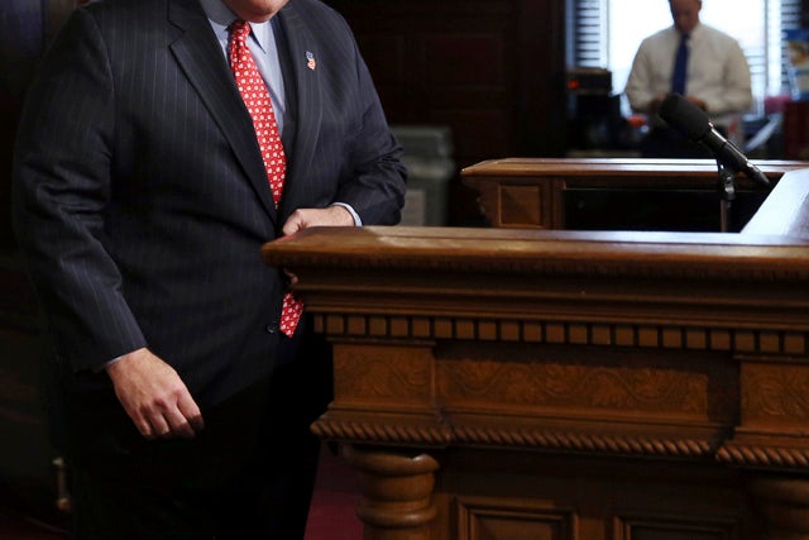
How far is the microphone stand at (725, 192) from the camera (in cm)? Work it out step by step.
Edge pixels: (724, 163), (727, 232)
True span across the line of sight ~ 9.7 cm
Apparent span = sqrt((727 - 724)**2 + (232 - 163)**2) = 69 px
Focal length ~ 1540 px
Distance from the camera = focal length * true span / apparent span = 1540 * 9.7 / 69 = 216.5 cm
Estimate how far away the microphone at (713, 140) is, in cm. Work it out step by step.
Edge pixels: (662, 101), (770, 182)
True span across the line of sight ~ 18.2 cm
Apparent span = sqrt((770 - 662)**2 + (182 - 101)**2) = 135 px
Distance from the camera = focal length * true span / apparent span = 1540 * 18.2 / 135 = 207.6 cm
